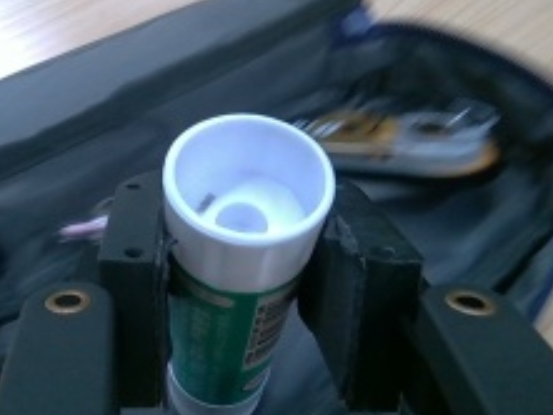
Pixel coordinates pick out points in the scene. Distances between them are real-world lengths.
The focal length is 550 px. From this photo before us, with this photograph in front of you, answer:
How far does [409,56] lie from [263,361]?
0.529 feet

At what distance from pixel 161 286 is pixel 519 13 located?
289mm

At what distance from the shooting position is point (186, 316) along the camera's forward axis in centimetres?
9.7

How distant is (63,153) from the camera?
0.570ft

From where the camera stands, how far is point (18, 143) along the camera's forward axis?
0.165 metres

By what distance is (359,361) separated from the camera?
0.272 feet

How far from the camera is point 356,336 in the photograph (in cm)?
8.2

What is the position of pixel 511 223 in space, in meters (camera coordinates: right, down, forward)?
(0.077, 0.005, 0.198)

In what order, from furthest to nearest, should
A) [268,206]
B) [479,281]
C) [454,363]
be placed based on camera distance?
[479,281] → [268,206] → [454,363]

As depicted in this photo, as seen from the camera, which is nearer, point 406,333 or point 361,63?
point 406,333

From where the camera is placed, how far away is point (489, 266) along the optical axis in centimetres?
18.5

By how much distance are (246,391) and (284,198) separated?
49mm

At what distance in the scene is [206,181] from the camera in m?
0.097

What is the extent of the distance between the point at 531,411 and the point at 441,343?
0.043 feet

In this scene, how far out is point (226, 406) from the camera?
12.4 centimetres

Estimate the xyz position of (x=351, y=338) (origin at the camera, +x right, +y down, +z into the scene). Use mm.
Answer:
(11, 19, 82)

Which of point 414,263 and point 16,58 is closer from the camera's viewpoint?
point 414,263
